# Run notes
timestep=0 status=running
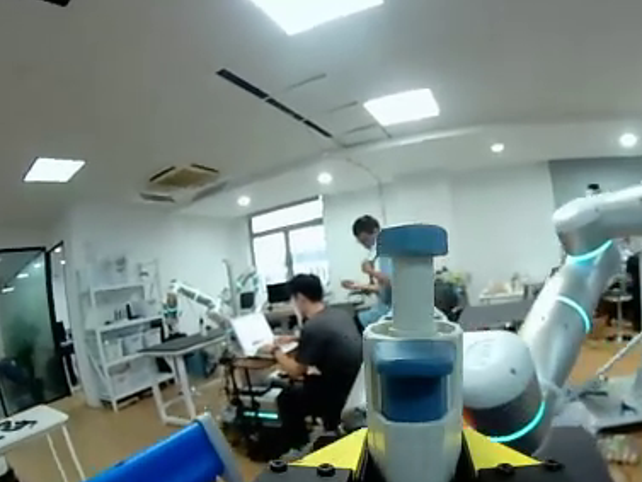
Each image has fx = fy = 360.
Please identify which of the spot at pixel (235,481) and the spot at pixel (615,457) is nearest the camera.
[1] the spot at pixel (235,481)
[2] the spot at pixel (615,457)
[1] the spot at pixel (235,481)
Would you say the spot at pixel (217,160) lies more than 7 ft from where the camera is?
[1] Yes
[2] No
[1] Yes
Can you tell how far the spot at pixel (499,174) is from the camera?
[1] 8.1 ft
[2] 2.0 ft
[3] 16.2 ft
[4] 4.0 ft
[3] 16.2 ft
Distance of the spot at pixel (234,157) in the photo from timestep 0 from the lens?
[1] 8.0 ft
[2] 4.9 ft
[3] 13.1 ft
[3] 13.1 ft
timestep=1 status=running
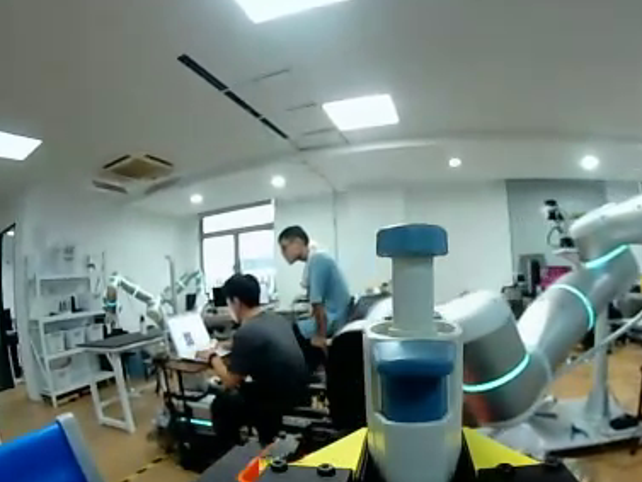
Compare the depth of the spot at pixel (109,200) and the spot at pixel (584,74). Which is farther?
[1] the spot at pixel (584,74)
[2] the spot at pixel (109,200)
[2] the spot at pixel (109,200)
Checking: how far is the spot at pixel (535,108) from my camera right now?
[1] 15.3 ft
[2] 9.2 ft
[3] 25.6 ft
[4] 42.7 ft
[2] 9.2 ft
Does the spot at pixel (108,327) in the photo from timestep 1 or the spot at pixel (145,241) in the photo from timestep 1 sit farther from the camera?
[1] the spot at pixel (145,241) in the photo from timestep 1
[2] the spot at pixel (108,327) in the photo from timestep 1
[1] the spot at pixel (145,241) in the photo from timestep 1
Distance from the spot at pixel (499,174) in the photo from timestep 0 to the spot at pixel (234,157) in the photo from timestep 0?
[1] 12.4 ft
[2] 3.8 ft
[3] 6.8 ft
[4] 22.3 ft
[1] 12.4 ft
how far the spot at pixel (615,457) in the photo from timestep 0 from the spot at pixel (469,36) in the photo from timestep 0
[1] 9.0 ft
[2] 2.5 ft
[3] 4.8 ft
[1] 9.0 ft
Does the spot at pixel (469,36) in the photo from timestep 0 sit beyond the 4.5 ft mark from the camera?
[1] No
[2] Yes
[2] Yes
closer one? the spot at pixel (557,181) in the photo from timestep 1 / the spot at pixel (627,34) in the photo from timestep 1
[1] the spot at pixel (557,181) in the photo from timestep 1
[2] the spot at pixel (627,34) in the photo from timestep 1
[2] the spot at pixel (627,34) in the photo from timestep 1
